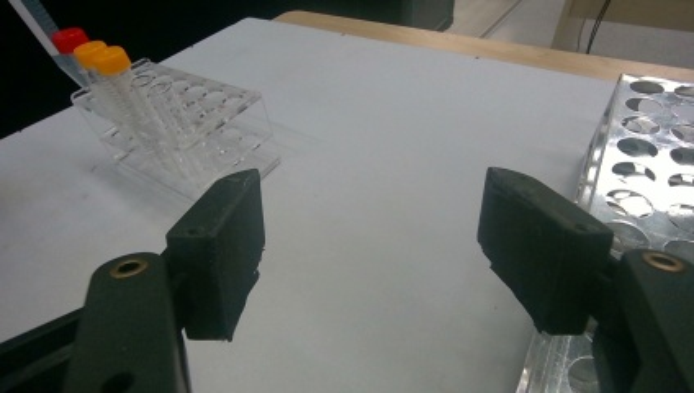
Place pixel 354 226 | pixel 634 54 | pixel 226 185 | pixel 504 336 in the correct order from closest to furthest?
pixel 226 185 → pixel 504 336 → pixel 354 226 → pixel 634 54

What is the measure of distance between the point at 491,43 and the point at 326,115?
0.283 meters

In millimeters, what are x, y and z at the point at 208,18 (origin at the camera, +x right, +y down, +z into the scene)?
(-359, -462, 921)

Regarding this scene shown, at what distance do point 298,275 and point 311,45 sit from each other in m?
0.374

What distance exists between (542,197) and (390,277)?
161mm

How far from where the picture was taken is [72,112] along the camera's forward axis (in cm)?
43.6

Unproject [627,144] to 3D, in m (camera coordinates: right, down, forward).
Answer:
(0.157, -0.029, 0.197)

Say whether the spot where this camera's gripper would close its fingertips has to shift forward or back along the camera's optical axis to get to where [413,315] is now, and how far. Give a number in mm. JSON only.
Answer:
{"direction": "forward", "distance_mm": 103}

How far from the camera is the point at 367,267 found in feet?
0.793

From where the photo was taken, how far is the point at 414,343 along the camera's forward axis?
0.666 ft

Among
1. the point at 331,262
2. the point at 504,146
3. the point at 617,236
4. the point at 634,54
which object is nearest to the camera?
the point at 617,236

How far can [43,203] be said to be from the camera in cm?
32.1

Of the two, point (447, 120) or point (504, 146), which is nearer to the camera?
point (504, 146)

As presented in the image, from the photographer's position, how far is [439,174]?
0.976 ft

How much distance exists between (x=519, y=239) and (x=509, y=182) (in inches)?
0.61

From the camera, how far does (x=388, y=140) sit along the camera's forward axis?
13.28 inches

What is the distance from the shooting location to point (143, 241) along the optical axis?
0.278m

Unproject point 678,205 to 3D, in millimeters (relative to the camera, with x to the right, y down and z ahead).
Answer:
(155, 4, 165)

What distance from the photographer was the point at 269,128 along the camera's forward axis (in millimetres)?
371

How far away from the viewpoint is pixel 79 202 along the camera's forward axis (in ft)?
1.045

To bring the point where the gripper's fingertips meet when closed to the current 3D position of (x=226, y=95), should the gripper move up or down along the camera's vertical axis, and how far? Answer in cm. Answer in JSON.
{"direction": "up", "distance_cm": 8.7}

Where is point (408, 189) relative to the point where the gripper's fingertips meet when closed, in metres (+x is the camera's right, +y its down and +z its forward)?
(0.041, -0.012, 0.177)

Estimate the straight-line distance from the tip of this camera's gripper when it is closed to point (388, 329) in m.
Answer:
0.123

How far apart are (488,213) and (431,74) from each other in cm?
35.4

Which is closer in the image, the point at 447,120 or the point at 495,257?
the point at 495,257

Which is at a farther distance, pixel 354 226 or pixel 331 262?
pixel 354 226

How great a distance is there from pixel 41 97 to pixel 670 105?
0.870 metres
